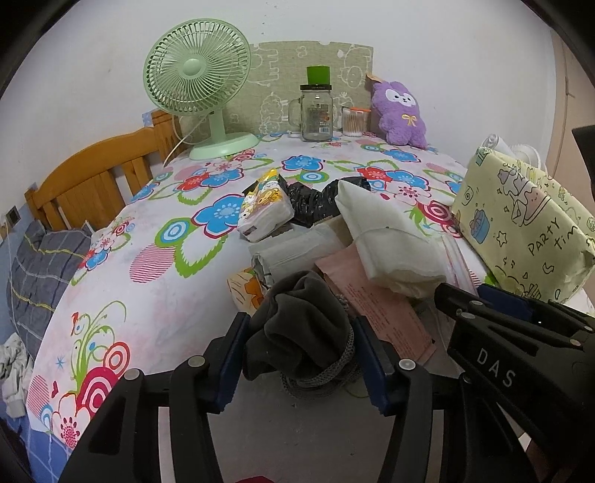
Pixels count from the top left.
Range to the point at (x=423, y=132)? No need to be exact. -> approx. 46 cm
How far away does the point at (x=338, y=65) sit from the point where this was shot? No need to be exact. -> approx. 45 cm
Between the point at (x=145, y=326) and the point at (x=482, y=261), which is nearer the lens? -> the point at (x=145, y=326)
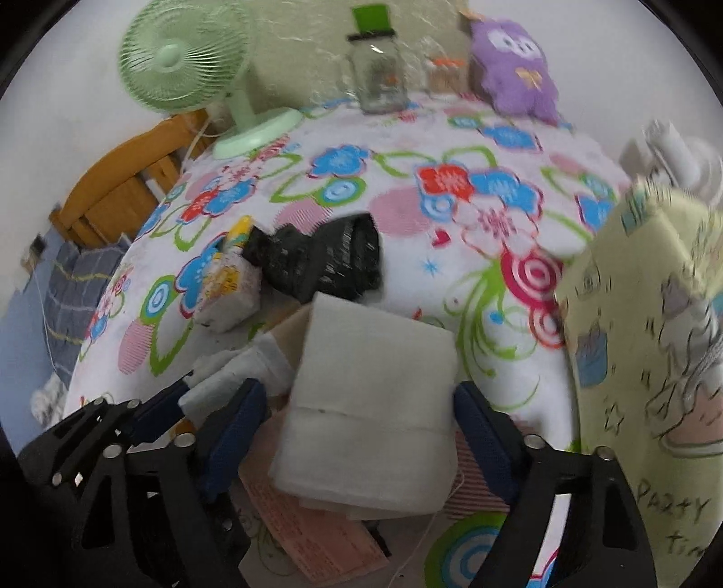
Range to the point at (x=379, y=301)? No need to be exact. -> approx. 17 cm
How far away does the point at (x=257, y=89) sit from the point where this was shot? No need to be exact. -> approx. 41 cm
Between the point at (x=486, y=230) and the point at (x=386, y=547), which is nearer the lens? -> the point at (x=386, y=547)
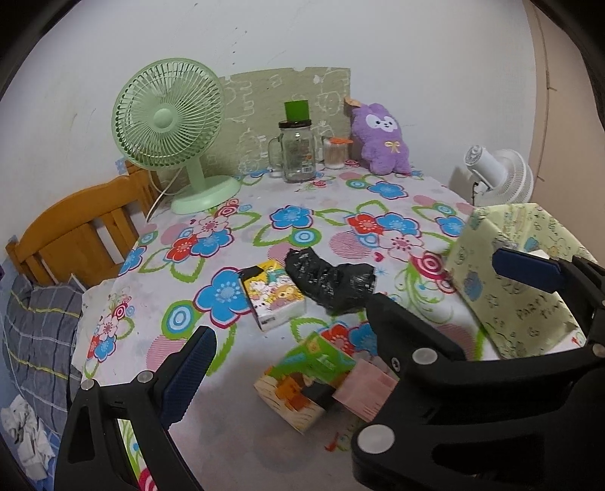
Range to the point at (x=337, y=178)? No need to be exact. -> approx. 51 cm
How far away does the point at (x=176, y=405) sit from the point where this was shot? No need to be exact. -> approx. 7 cm
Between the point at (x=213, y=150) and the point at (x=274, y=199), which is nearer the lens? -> the point at (x=274, y=199)
